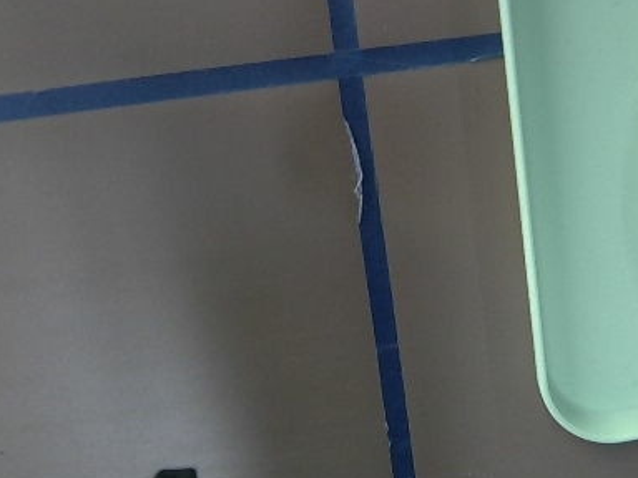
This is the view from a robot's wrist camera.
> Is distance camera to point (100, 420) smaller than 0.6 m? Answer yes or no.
Yes.
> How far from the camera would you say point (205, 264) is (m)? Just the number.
0.320
